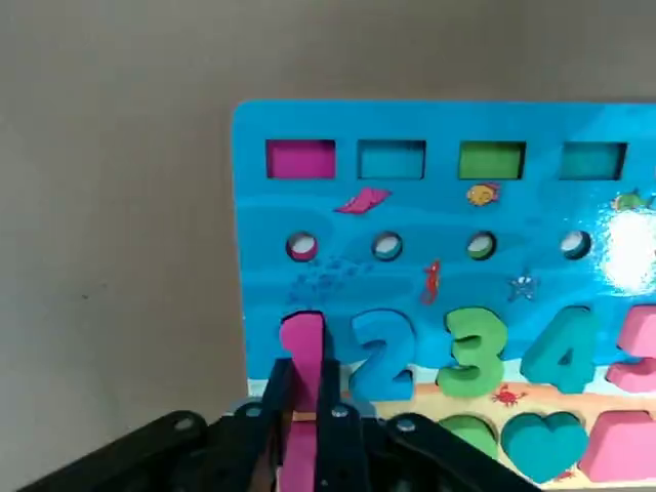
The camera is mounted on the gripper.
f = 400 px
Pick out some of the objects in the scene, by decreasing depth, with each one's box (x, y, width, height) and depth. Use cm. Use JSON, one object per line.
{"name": "pink trapezoid block", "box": [579, 411, 77, 71], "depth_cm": 18.3}
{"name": "teal heart block", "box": [501, 412, 87, 72], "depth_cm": 18.2}
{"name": "blue number two", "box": [350, 310, 65, 91], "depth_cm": 16.7}
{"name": "green number three", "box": [437, 308, 70, 90], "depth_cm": 16.3}
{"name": "blue puzzle board", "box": [233, 100, 423, 279], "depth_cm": 15.3}

